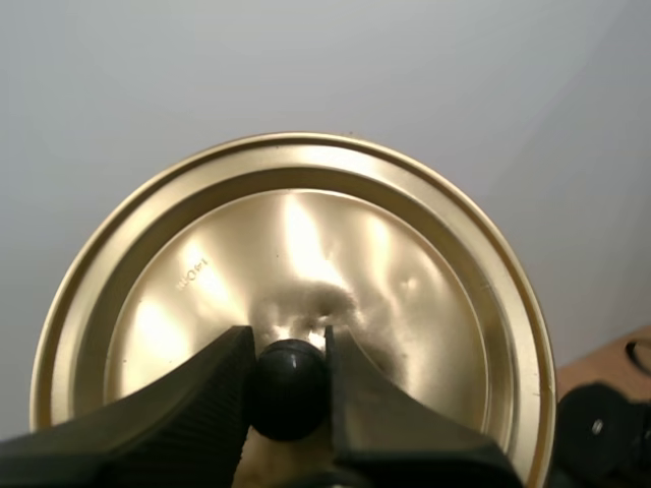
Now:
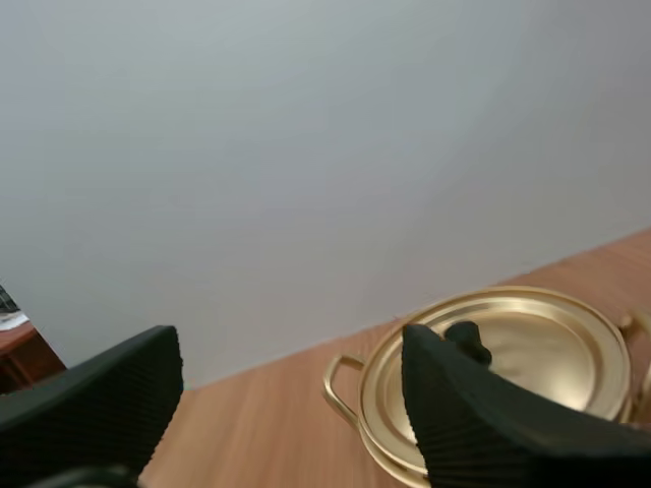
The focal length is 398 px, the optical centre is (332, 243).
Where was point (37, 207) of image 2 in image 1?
out of view
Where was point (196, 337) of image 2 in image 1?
out of view
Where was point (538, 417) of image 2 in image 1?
on the gripper
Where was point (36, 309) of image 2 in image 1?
out of view
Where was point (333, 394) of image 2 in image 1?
out of view
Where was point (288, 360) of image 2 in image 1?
out of view
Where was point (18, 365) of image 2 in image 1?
out of view
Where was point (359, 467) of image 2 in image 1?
out of view
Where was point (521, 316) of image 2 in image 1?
out of view
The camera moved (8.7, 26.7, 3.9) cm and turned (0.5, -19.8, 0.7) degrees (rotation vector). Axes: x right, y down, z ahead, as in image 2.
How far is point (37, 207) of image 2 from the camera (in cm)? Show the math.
In image 1: out of view, so can't triangulate
Estimated depth ~ 47.1 cm
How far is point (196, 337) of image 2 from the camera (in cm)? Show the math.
In image 1: out of view, so can't triangulate
Estimated depth ~ 52.6 cm
